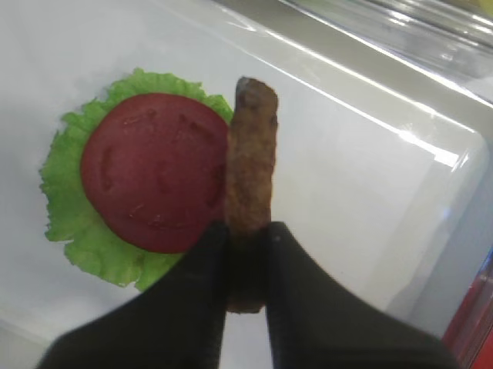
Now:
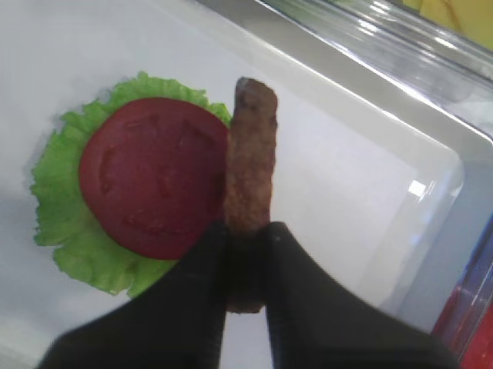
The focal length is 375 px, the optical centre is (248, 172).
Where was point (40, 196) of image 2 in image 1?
[49, 194]
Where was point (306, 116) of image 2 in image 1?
[311, 102]
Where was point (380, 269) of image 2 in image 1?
[395, 259]
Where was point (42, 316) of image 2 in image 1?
[61, 306]
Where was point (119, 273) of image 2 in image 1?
[126, 266]
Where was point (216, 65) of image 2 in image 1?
[214, 55]
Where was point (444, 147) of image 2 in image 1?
[466, 128]
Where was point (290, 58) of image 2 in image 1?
[291, 42]
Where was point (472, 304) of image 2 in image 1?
[491, 297]
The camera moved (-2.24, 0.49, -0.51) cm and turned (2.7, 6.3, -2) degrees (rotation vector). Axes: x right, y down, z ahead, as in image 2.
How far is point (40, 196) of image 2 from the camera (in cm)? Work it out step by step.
Same point in image 1: (49, 194)
Lens distortion: small
Without the rotation = (49, 194) rotated by (-2.7, -6.3, 2) degrees = (-9, 206)
Parallax in x = -9 - 40 = -49 px
Pixels from centre = -9 - 248 = -257 px
Depth = (focal length * move right - pixels from centre * move ahead) / parallax = (375 * (-2.24) - (-257) * (-0.51)) / (-49) = (-840 - 131.07) / (-49) = -971.07 / (-49) = 19.8 cm
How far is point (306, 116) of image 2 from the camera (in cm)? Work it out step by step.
Same point in image 1: (311, 102)
Lens distortion: small
Without the rotation = (311, 102) rotated by (-2.7, -6.3, 2) degrees = (271, 122)
Parallax in x = 271 - 306 = -35 px
Pixels from centre = 271 - 248 = 23 px
Depth = (focal length * move right - pixels from centre * move ahead) / parallax = (375 * (-2.24) - 23 * (-0.51)) / (-35) = (-840 - (-11.73)) / (-35) = -828.27 / (-35) = 23.7 cm
